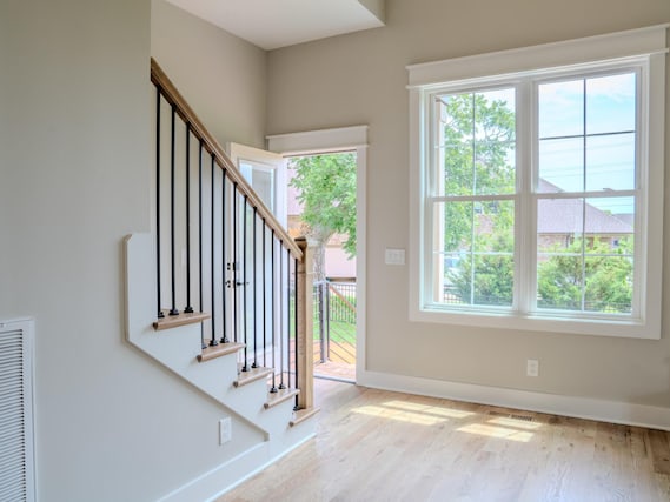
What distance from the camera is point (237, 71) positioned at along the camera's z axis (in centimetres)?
426

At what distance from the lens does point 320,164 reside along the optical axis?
8224mm

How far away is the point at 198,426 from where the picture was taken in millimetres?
2347

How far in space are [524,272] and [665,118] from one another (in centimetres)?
132

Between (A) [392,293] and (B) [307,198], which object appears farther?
(B) [307,198]

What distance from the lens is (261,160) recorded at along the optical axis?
4.32m

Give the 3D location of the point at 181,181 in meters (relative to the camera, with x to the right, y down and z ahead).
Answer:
(-1.10, -0.50, 3.61)

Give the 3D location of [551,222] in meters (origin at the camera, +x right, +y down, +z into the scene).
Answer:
(1.56, -0.20, 3.63)

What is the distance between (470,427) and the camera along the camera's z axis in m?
3.34

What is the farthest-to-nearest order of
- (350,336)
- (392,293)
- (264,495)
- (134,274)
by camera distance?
(350,336) > (392,293) > (264,495) > (134,274)

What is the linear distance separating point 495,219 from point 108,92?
111 inches

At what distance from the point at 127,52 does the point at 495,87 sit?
273cm

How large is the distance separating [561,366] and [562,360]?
1.7 inches

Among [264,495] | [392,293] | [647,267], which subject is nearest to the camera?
[264,495]

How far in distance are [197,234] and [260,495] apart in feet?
6.25

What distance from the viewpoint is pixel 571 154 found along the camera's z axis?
3.57 metres

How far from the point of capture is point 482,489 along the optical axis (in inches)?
100

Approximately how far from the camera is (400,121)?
13.3 feet

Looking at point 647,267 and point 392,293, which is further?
point 392,293

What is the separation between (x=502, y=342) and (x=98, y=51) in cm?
317

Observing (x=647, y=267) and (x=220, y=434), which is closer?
(x=220, y=434)

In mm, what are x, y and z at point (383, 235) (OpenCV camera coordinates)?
(398, -127, 4153)

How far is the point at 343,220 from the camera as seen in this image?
8.22 metres
